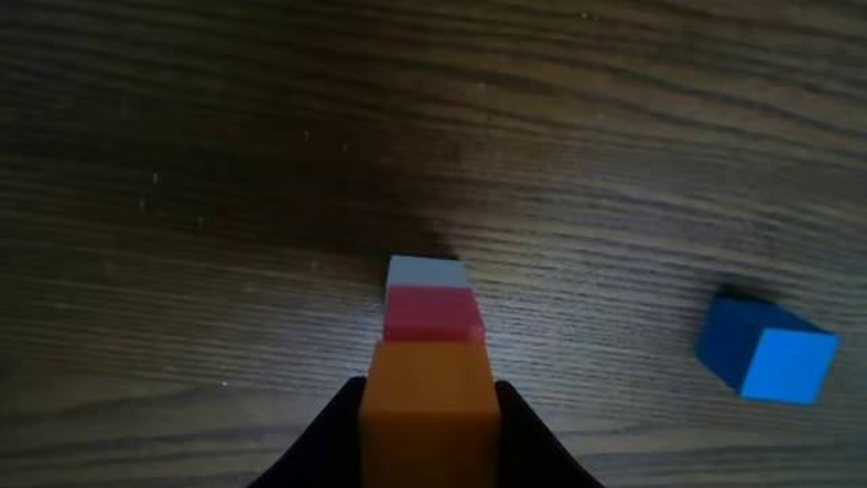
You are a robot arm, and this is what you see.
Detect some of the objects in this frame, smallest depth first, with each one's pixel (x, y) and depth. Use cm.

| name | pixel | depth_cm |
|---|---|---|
| red cube | [413, 313] | 11.5 |
| blue cube | [762, 350] | 14.3 |

